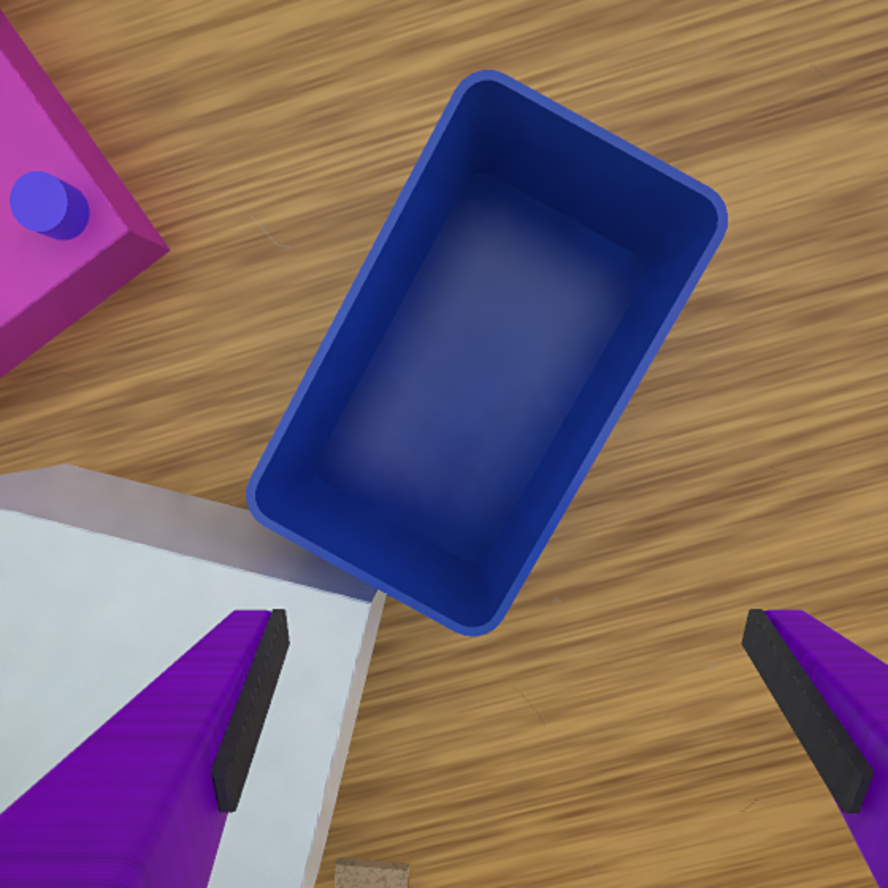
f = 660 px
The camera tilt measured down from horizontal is 85 degrees.
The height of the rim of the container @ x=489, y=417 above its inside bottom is 7 cm.
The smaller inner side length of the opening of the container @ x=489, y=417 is 7 cm.
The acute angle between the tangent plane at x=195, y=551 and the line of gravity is 2 degrees.
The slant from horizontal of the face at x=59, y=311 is 90 degrees.
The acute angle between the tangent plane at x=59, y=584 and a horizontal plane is 0 degrees.
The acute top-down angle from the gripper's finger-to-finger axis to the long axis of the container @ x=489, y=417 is 61 degrees.
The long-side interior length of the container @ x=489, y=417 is 12 cm.
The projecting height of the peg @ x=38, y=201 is 1 cm.
